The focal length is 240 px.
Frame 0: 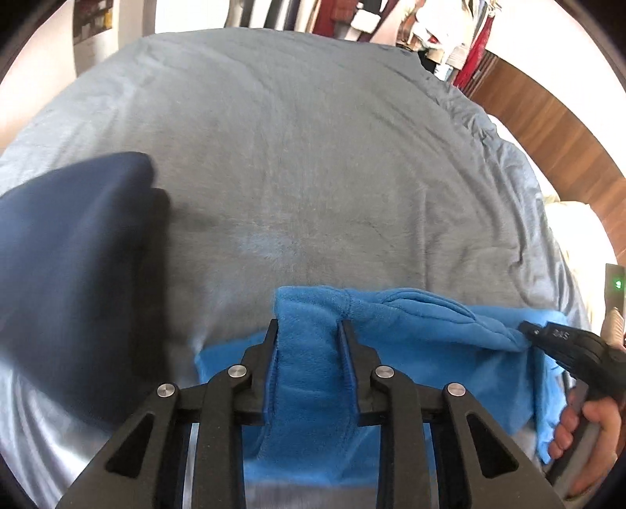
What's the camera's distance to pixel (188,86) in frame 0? Around 30.4 centimeters.
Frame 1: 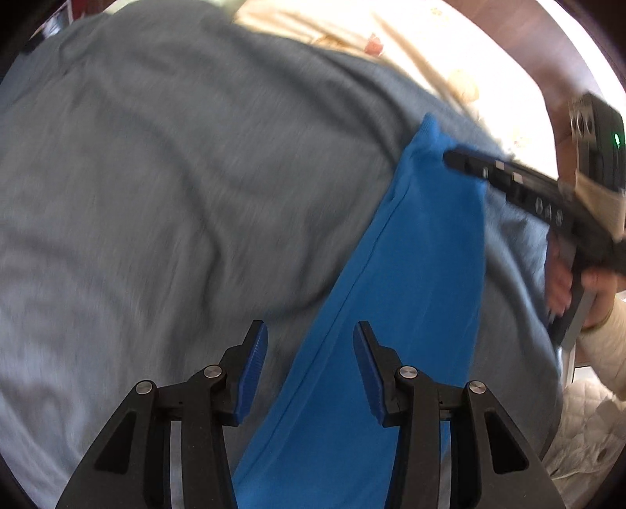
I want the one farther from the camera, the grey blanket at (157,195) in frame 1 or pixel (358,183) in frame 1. Pixel (358,183) in frame 1.
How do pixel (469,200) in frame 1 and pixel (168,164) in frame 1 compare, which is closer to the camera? Pixel (168,164) in frame 1.
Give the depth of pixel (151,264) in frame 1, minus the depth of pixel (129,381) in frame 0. 4.7 centimeters.
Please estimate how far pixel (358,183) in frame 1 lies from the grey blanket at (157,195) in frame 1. Around 16.2 centimeters.
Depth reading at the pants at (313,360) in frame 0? Around 11.3 centimeters.
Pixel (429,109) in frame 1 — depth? Around 20.6 centimeters.
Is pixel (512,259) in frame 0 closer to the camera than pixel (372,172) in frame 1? Nope.
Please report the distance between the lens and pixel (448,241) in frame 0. Around 26.4 centimeters.
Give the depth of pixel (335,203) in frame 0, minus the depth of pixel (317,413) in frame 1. 10.1 centimeters.
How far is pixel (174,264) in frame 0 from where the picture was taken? Around 17.1 centimeters.
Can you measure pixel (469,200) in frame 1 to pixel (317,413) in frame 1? Around 24.2 centimeters.
